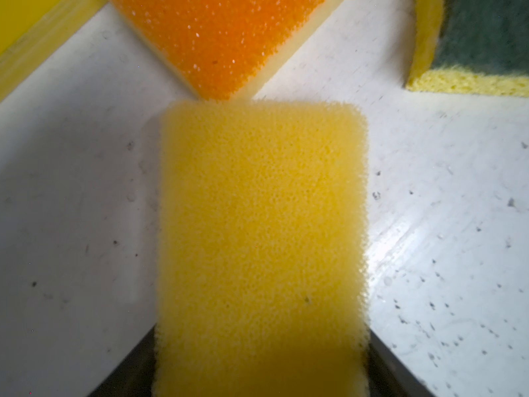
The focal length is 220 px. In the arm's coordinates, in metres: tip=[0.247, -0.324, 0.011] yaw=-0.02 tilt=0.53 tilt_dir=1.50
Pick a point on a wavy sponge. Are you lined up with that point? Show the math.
Wavy sponge: at (494, 47)
Going straight down, the gripper lands at: (258, 317)
Gap right in the image ≈ 0.086 m
Gap up in the image ≈ 0.098 m
Image right, in the arm's axes = (cos(yaw), sin(yaw)) = (cos(-0.02), sin(-0.02)) = (1.000, -0.020)
Image up, in the arm's axes = (-sin(yaw), cos(yaw)) = (0.020, 1.000)
Move = gap right × image right + gap up × image up = 0.086 × (1.000, -0.020) + 0.098 × (0.020, 1.000) = (0.088, 0.096) m
New position = tip + move = (0.247, -0.324) + (0.088, 0.096) = (0.335, -0.228) m
Length of the move = √(0.088² + 0.096²) = 0.130 m
Lined up (within 0.02 m)? 0.130 ≥ 0.02, so no
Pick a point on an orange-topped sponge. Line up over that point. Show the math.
Orange-topped sponge: at (223, 43)
Going straight down, the gripper lands at: (258, 317)
Gap right in the image ≈ -0.013 m
Gap up in the image ≈ 0.102 m
Image right, in the arm's axes = (cos(yaw), sin(yaw)) = (cos(-0.02), sin(-0.02)) = (1.000, -0.020)
Image up, in the arm's axes = (-sin(yaw), cos(yaw)) = (0.020, 1.000)
Move = gap right × image right + gap up × image up = -0.013 × (1.000, -0.020) + 0.102 × (0.020, 1.000) = (-0.011, 0.102) m
New position = tip + move = (0.247, -0.324) + (-0.011, 0.102) = (0.236, -0.222) m
Length of the move = √((-0.011)² + 0.102²) = 0.103 m
Lined up before moving (within 0.02 m)? 0.103 ≥ 0.02, so no
